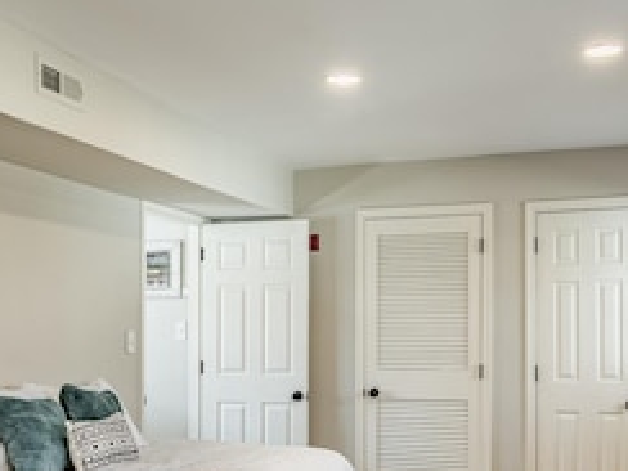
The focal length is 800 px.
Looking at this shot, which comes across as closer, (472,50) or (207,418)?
(472,50)

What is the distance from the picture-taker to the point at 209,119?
14.8ft

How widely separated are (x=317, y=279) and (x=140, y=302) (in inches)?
49.2

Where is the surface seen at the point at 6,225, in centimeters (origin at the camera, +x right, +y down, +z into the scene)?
(-152, -3, 410)

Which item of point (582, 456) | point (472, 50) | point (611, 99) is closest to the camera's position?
point (472, 50)

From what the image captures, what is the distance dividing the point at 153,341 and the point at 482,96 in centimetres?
343

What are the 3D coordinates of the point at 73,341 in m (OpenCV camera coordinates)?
(-1.33, 0.60, 4.47)

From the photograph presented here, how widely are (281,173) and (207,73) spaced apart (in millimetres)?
1904

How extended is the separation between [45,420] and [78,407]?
234 mm

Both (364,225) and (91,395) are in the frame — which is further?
(364,225)

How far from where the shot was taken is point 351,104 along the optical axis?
420 centimetres

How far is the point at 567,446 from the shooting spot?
4833 millimetres

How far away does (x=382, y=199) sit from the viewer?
5507 mm

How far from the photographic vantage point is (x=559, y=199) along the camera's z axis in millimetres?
5066

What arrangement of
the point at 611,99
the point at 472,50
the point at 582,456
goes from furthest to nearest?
the point at 582,456 > the point at 611,99 > the point at 472,50

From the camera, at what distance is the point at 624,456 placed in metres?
4.69

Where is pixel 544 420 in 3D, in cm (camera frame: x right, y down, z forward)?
(146, 117, 490)

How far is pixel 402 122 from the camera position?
14.9 ft

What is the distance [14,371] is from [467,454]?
110 inches

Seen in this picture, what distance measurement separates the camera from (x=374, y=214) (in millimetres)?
5473

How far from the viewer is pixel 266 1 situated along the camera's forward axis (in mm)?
2984

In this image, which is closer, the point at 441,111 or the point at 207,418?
the point at 441,111

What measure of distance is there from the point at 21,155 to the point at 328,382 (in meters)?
2.54
